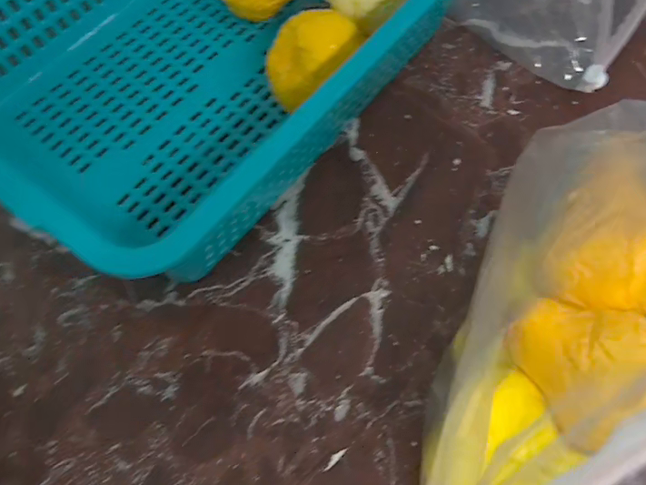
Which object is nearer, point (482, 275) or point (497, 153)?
point (482, 275)

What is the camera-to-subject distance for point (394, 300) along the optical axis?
0.402 meters

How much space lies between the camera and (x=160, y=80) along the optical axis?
19.00 inches

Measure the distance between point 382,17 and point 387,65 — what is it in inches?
1.43

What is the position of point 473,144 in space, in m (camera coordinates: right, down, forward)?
(0.117, -0.069, 0.456)

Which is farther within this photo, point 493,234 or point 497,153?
point 497,153

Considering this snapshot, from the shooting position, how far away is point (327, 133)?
42.4cm

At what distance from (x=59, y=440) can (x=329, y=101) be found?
0.238m

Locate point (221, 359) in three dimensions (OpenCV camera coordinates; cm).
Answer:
(-6.0, 6.9, 39.1)

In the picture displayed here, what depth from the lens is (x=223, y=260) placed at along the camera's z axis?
1.379ft

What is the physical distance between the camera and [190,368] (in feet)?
1.275

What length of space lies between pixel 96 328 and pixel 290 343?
0.119 metres

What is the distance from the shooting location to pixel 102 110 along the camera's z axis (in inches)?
18.55

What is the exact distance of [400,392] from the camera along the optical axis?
0.375 meters

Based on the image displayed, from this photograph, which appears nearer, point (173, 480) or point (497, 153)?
point (173, 480)

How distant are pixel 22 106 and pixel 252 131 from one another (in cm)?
15.9

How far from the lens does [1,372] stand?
0.394m

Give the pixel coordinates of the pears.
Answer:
(586, 324)
